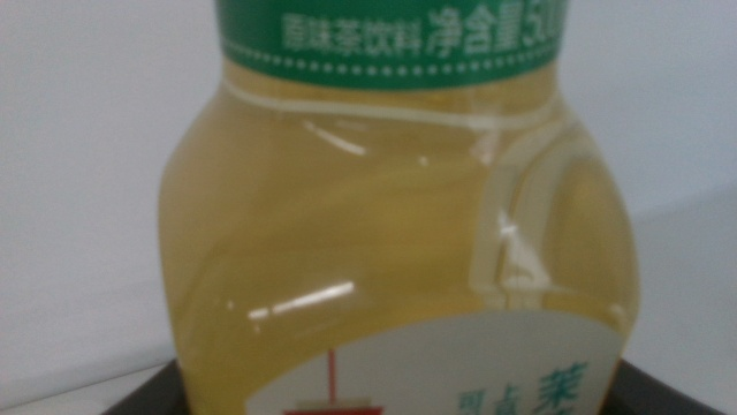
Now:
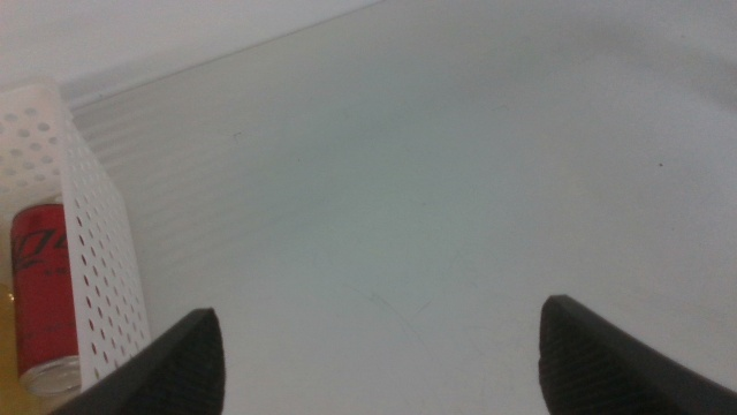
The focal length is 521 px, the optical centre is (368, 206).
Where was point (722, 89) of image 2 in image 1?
out of view
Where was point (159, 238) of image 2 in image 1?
out of view
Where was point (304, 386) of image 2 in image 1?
out of view
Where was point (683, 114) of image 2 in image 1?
out of view
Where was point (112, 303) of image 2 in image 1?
out of view
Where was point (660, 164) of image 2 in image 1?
out of view
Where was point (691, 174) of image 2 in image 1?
out of view
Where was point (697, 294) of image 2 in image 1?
out of view
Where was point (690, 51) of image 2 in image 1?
out of view
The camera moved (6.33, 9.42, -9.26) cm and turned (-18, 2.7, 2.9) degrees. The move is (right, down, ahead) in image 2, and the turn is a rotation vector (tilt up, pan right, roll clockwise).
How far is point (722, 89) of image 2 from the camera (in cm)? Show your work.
Match in image 1: out of view, so can't triangulate
Depth by eye: about 52.1 cm
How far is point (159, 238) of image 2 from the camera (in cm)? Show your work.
Match in image 1: out of view, so can't triangulate
Depth by eye: about 47.6 cm
